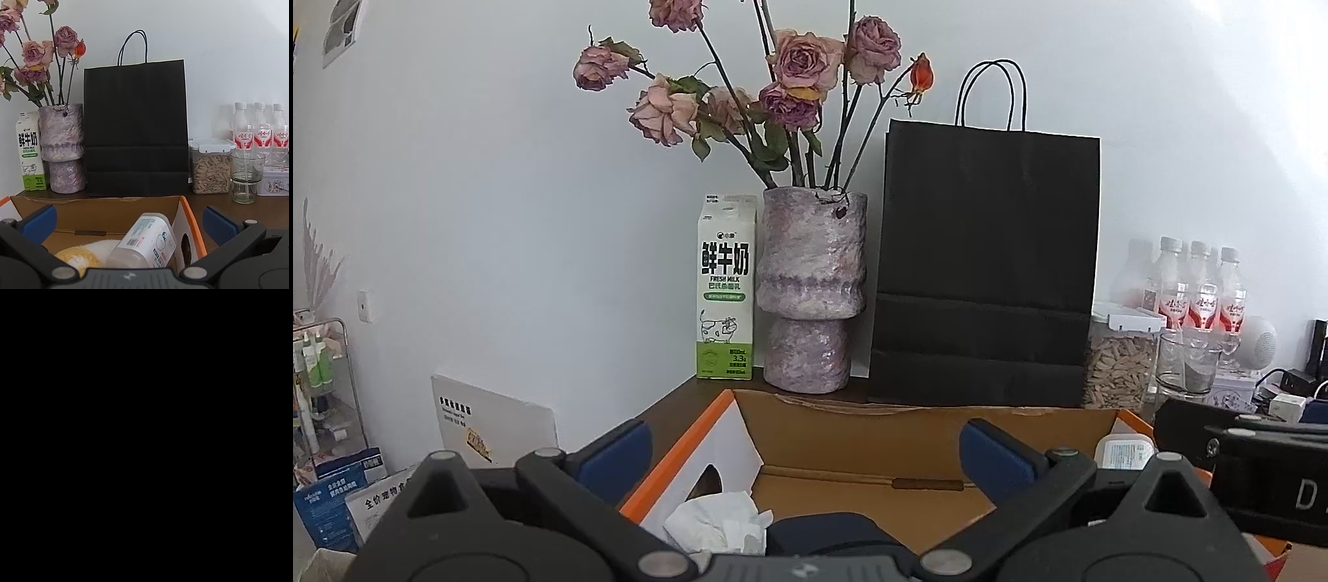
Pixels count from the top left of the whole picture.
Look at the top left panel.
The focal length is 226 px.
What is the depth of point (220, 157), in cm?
51.3
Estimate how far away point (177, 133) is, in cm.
51.0
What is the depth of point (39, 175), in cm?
62.8
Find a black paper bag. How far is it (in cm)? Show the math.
Position in the image: (136, 129)
Endpoints: (84, 114), (186, 112)
Apparent size = sqrt((186 - 84)^2 + (114 - 112)^2) = 102 px
Real size: about 24.8 cm
Distance = focal length * real size / apparent size = 226 * 24.8 / 102 = 54.9 cm
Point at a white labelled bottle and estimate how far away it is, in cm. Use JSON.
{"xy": [148, 240], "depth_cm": 23.5}
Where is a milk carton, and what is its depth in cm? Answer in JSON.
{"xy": [30, 150], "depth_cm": 61.2}
